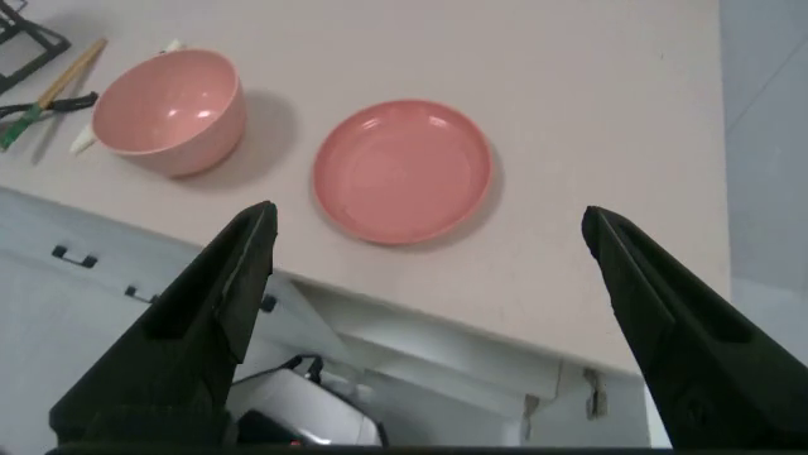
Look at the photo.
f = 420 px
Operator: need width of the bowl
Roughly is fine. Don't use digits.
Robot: fifteen centimetres
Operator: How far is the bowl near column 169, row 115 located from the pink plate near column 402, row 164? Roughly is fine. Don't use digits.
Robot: twenty-seven centimetres
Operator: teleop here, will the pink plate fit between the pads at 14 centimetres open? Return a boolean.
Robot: false
